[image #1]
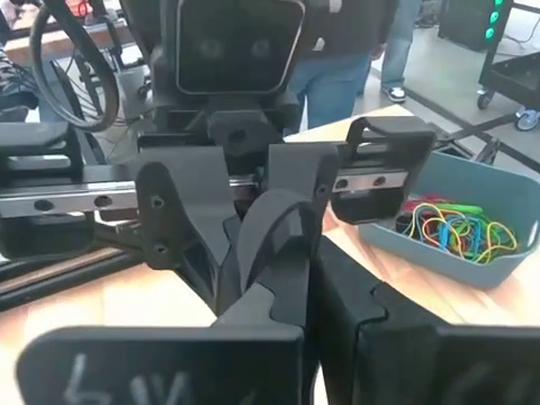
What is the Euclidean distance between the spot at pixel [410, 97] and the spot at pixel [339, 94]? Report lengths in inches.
Approximately 64.1 inches.
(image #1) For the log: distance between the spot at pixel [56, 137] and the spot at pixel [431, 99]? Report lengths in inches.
Approximately 102.2 inches.
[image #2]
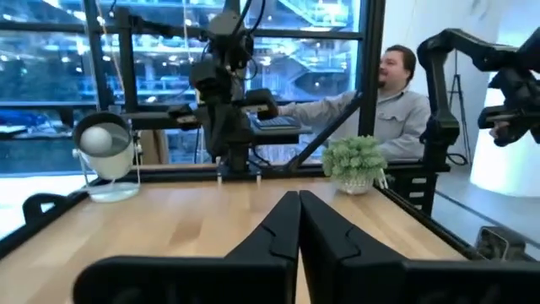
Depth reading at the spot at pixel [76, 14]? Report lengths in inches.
Approximately 108.3 inches.
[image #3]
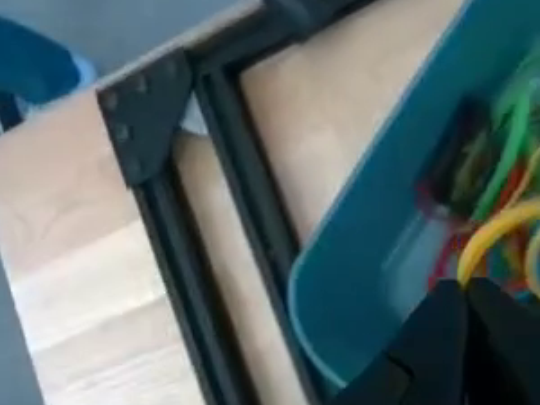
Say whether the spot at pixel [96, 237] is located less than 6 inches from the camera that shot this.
No.
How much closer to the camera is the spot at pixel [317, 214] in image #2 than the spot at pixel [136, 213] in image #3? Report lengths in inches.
10.8 inches.
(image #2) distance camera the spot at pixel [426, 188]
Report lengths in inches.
Approximately 32.5 inches.
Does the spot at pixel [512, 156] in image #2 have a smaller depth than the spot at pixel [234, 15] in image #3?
No.
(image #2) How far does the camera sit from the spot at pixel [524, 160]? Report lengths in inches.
Approximately 111.9 inches.
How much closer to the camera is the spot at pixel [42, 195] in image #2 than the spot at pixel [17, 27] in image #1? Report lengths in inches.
36.8 inches.
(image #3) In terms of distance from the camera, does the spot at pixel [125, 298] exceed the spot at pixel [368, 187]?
Yes.
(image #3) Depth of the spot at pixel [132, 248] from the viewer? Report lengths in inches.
Approximately 14.1 inches.
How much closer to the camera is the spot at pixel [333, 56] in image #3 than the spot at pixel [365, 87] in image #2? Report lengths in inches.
16.5 inches.
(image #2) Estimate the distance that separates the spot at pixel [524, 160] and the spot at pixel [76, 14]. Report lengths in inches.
Approximately 192.0 inches.
